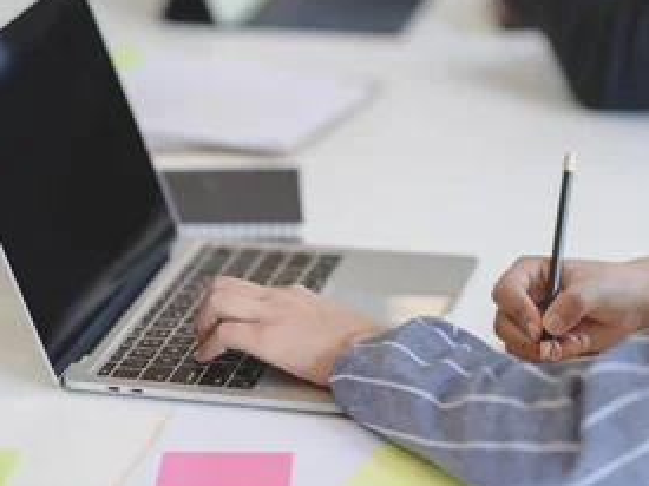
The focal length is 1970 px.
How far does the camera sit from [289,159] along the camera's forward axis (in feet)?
5.83

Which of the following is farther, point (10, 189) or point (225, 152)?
point (225, 152)

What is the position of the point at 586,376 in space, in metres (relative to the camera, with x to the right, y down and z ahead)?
(0.15, 0.07, 1.12)

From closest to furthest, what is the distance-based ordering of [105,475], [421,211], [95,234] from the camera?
[105,475]
[95,234]
[421,211]

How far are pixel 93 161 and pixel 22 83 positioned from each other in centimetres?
11

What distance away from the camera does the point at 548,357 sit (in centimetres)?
131

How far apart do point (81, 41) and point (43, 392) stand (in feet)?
1.01

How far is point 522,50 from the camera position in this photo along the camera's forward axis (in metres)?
2.09

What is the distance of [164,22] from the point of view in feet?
7.05

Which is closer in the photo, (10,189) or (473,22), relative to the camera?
(10,189)

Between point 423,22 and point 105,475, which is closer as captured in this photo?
point 105,475

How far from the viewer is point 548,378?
115cm

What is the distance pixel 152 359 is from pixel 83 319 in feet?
0.20

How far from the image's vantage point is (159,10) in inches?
86.1

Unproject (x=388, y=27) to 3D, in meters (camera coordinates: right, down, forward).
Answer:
(0.07, -0.24, 2.15)

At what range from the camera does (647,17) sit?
6.22 feet

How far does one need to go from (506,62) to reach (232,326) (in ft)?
2.79

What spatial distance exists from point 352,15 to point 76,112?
2.70 feet

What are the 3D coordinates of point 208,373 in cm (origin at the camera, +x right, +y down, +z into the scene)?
(-8, 9, 128)

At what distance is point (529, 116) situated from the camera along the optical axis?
6.20ft

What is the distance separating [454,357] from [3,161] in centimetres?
32

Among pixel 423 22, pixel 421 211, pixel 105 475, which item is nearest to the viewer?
pixel 105 475

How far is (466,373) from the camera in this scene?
1.19 metres
